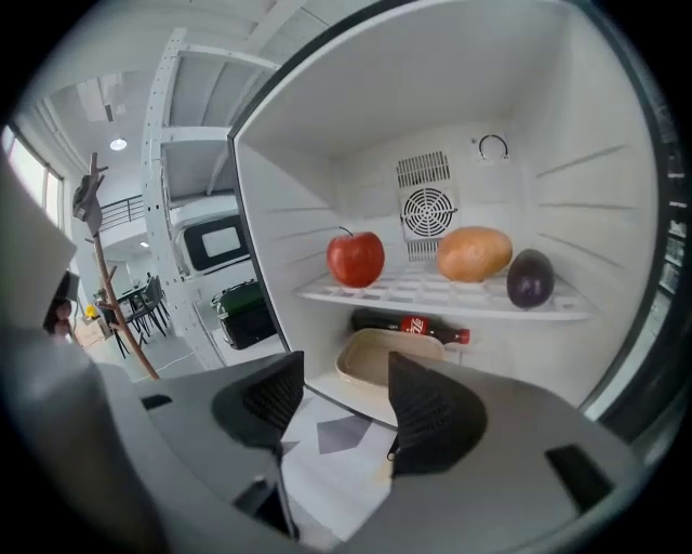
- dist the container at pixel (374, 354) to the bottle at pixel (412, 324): 91mm
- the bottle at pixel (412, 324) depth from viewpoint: 285mm
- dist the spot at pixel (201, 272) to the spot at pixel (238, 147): 451mm
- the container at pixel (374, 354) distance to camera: 287mm
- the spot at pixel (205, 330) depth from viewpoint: 356mm
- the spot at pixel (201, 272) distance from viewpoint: 429mm
